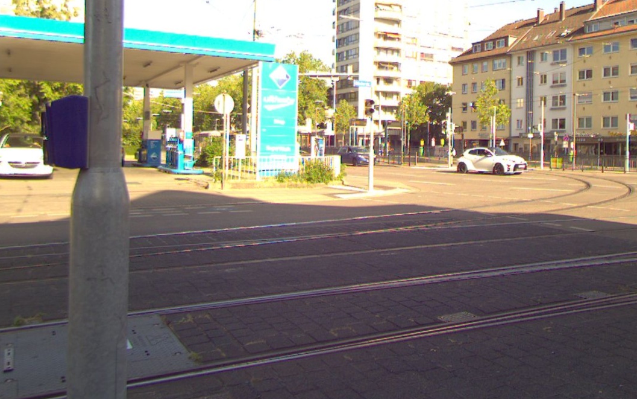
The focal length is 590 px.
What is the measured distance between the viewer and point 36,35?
68.7ft

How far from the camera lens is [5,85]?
4246 cm

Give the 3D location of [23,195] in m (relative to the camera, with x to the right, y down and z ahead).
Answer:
(-7.16, -0.13, 15.02)

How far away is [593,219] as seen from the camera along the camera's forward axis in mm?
10750

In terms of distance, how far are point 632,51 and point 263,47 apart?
5384 cm

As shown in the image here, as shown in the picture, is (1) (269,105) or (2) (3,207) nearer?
(2) (3,207)

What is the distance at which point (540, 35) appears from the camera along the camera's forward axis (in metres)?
73.8

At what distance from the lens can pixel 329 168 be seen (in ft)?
66.9

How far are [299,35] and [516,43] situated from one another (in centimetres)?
5322

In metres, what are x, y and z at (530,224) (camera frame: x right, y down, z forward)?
(3.54, 0.40, 9.76)

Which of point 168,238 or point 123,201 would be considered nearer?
point 168,238

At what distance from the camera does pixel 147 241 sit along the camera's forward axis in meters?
8.17

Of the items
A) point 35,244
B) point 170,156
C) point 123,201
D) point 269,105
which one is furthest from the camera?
point 170,156

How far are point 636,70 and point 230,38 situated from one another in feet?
180

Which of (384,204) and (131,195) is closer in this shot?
(384,204)

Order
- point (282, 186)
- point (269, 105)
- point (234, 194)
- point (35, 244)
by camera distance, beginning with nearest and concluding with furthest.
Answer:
point (35, 244) < point (234, 194) < point (282, 186) < point (269, 105)

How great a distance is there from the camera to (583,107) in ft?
224

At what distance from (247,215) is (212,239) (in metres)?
2.76

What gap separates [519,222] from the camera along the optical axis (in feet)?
33.0

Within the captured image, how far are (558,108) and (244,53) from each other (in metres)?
58.4

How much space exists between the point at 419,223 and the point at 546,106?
6983cm

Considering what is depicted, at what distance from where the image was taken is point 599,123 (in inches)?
2617

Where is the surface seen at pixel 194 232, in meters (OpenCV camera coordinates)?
(-1.82, 0.44, 8.99)
